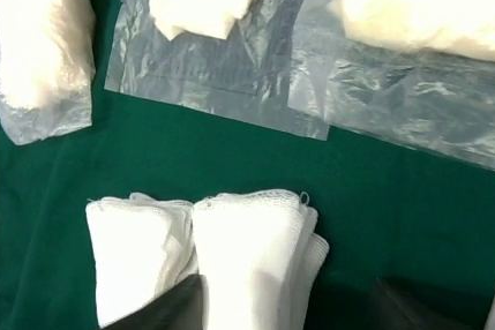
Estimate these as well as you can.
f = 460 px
Q: Does the dark green cloth drape lie closer than 0.1 meters to the tips of the claw? Reply YES or NO.
A: YES
